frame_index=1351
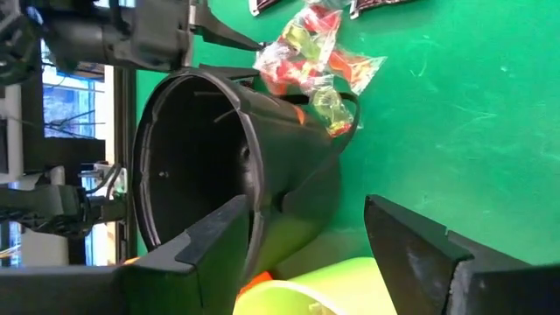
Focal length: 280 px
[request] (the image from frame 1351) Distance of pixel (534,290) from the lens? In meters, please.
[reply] approx. 0.043 m
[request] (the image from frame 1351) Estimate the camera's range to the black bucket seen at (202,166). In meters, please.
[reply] approx. 0.315 m
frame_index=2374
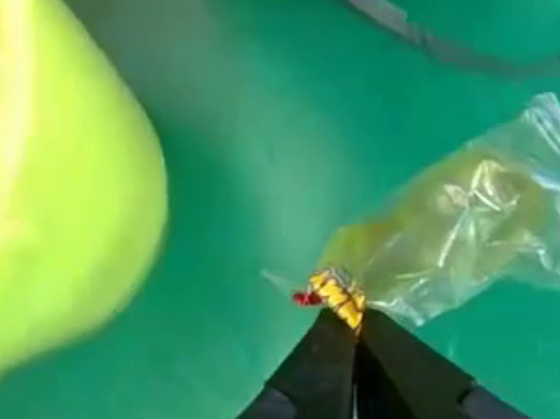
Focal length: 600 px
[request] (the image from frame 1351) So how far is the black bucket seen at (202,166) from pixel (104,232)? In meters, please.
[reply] approx. 0.550 m
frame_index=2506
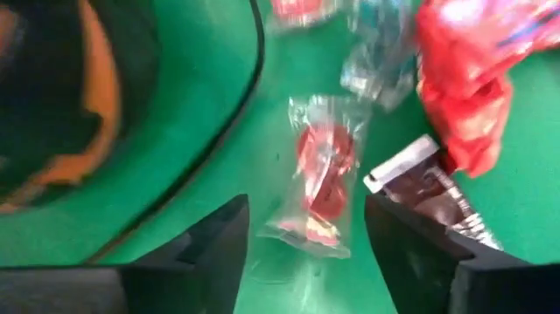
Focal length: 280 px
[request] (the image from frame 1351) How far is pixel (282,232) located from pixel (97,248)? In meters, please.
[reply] approx. 0.763 m
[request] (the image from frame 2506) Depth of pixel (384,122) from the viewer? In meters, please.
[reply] approx. 0.126 m
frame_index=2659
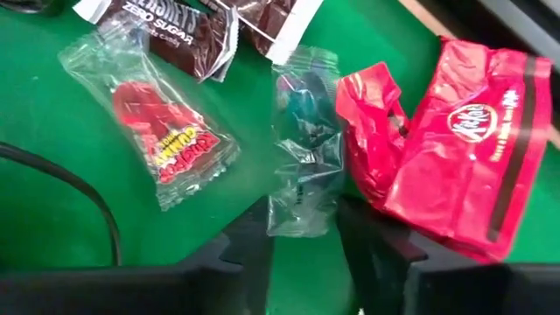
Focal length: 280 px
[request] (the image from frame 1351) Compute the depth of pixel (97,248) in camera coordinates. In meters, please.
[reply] approx. 0.738 m
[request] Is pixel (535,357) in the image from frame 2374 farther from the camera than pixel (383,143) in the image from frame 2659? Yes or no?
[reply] yes
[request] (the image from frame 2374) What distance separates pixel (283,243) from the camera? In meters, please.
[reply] approx. 0.203 m
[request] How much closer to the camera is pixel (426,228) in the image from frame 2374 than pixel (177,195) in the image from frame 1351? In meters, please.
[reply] 0.159 m
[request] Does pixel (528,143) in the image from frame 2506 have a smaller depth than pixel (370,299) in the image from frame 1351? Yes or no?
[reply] yes
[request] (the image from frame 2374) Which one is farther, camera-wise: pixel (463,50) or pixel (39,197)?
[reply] pixel (463,50)
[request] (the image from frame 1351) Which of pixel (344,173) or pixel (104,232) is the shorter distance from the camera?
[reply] pixel (344,173)
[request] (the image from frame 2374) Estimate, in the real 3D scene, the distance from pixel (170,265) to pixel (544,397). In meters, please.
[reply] approx. 0.130 m
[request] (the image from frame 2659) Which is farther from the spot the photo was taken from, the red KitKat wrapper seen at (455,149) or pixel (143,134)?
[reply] pixel (143,134)
